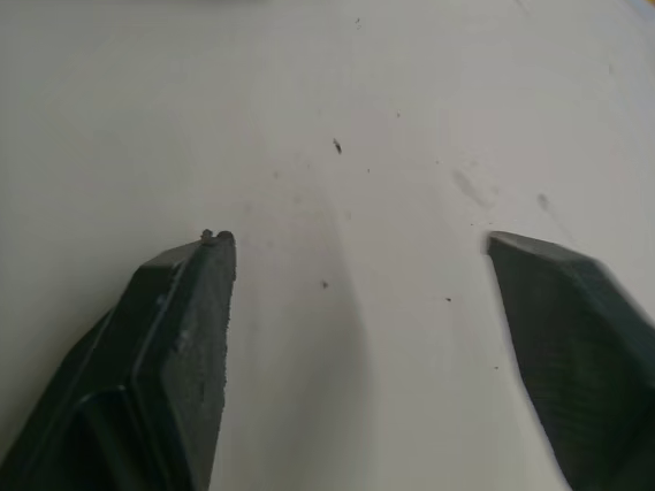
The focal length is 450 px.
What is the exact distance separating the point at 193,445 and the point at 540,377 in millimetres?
58

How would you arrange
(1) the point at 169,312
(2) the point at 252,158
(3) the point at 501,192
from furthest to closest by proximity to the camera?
(3) the point at 501,192 → (2) the point at 252,158 → (1) the point at 169,312

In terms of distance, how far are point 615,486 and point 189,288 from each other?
66 mm

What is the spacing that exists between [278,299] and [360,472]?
4.6 cm

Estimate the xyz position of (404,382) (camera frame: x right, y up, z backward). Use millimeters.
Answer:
(22, -38, -128)

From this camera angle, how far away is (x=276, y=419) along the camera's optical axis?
4.07 inches

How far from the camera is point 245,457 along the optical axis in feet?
0.31

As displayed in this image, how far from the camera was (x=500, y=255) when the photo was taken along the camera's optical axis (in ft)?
0.32

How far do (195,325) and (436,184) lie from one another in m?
0.14

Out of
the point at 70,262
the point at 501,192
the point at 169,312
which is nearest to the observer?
the point at 169,312

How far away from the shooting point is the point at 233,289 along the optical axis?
0.11m

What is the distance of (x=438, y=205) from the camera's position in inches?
6.99

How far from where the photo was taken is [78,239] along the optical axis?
0.10 meters

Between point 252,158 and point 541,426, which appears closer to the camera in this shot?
point 541,426

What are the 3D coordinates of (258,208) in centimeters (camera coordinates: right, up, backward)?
(-2.0, 1.0, -12.9)

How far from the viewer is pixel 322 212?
143 millimetres

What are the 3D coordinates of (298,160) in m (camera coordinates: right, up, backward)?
(-0.009, 0.028, -0.147)

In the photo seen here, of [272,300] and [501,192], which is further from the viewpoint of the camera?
[501,192]

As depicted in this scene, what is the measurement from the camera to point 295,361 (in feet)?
0.37

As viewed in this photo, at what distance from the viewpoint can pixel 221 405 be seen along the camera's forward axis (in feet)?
0.29

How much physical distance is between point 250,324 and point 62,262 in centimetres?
4.3

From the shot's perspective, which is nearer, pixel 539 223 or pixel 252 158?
pixel 252 158
